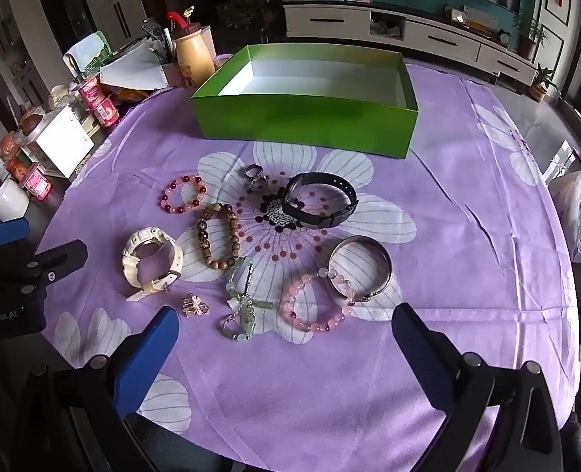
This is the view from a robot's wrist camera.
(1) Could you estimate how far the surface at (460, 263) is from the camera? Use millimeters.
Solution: 212 mm
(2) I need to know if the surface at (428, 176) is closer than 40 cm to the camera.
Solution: yes
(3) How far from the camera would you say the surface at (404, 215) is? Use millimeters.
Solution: 245 mm
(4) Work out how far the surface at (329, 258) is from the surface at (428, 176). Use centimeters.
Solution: 16.5 cm
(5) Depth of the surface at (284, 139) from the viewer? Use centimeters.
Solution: 30.6 cm
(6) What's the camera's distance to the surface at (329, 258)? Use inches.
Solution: 9.0 in
